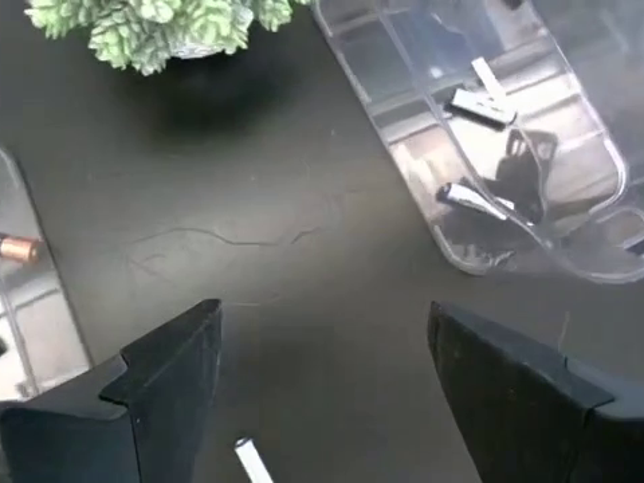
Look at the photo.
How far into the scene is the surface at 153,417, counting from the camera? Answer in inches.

approximately 2.5 inches

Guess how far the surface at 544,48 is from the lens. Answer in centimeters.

approximately 31.7 centimeters

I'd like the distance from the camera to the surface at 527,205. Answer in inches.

approximately 11.6 inches

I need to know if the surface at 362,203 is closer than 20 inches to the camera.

yes

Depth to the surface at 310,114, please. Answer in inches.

approximately 11.0 inches

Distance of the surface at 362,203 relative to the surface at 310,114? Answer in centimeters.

approximately 6.6 centimeters

